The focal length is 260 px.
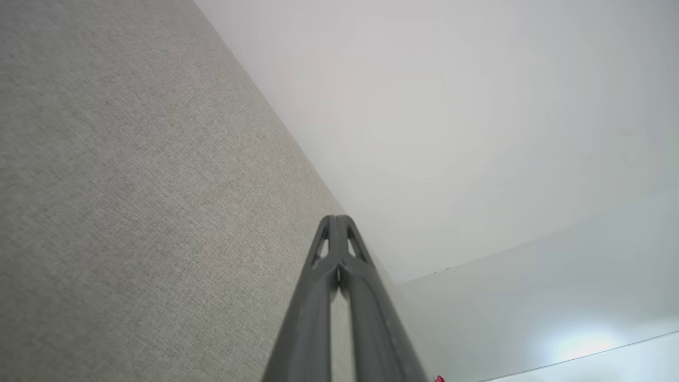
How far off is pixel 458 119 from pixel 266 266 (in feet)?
1.75

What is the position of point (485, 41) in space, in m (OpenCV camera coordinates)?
(0.281, -0.263, 0.489)

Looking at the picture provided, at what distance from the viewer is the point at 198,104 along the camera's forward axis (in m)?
0.26

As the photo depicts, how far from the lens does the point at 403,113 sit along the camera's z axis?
59.5 cm

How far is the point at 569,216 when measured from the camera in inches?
27.79

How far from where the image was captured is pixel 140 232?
162 mm

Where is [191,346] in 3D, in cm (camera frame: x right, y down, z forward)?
(-9.3, 10.6, 16.1)

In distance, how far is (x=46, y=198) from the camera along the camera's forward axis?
0.13 meters

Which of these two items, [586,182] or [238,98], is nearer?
[238,98]

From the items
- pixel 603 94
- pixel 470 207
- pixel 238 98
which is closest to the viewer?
pixel 238 98

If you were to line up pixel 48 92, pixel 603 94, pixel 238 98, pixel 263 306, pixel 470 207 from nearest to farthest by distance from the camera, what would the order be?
pixel 48 92, pixel 263 306, pixel 238 98, pixel 603 94, pixel 470 207

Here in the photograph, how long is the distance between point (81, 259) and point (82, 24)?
182 millimetres

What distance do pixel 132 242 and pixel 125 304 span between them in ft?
0.12

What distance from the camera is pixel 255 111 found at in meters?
0.37

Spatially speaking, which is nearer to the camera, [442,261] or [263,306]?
[263,306]

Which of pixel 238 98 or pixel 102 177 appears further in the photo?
pixel 238 98

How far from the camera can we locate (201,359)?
16.2cm

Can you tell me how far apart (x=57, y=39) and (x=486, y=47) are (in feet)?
1.97

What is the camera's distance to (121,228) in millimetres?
154

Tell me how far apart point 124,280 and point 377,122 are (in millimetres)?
548

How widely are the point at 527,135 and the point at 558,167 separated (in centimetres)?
13.9

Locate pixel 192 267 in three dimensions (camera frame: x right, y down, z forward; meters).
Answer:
(-0.102, 0.062, 0.181)

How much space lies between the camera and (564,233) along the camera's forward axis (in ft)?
2.42
